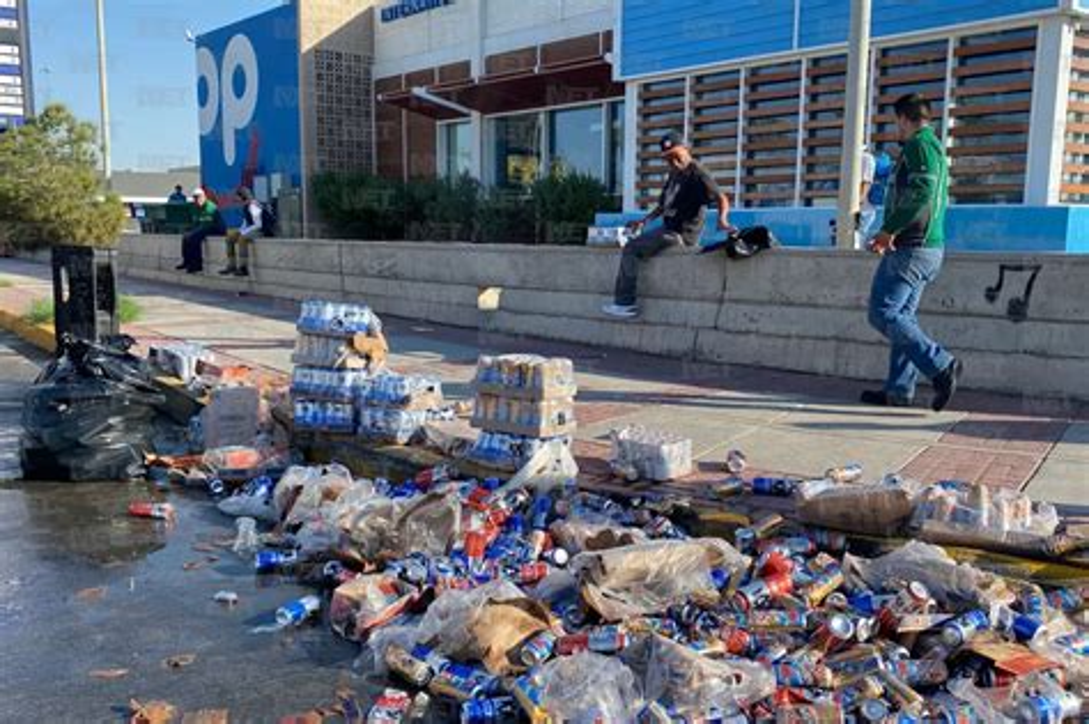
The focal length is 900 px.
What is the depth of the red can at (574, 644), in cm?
344.7
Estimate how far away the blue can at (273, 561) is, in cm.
462.1
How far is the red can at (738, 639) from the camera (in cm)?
342.0
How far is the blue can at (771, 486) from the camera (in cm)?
473.8
